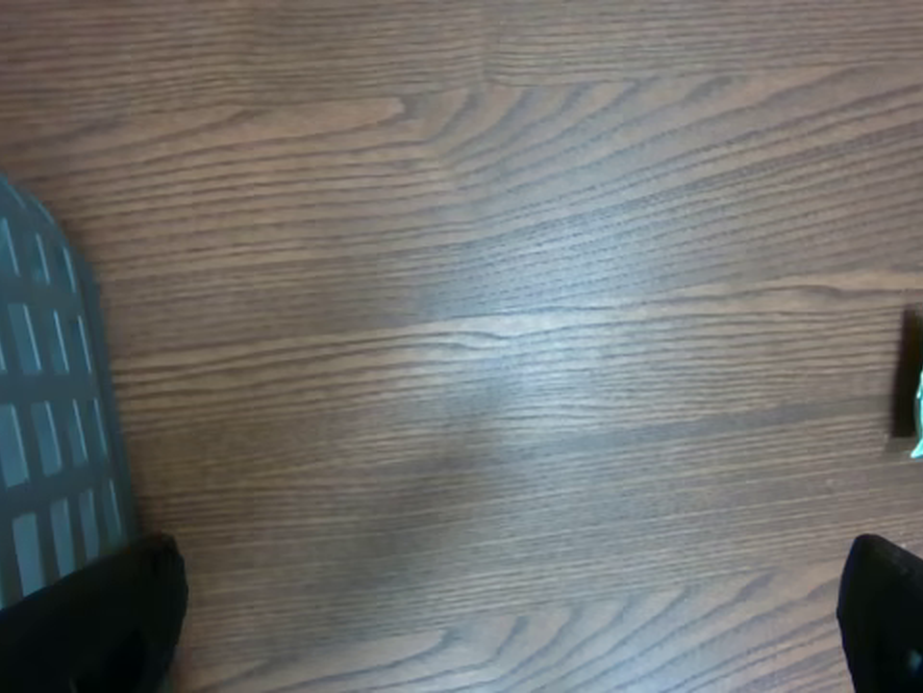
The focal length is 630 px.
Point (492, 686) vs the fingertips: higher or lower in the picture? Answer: lower
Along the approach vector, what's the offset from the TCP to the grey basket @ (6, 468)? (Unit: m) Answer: 0.090 metres
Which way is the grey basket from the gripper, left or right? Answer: left
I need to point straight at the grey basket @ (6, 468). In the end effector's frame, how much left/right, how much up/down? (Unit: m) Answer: left: 0.158 metres and down: 0.050 metres
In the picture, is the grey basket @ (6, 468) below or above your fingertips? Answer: above
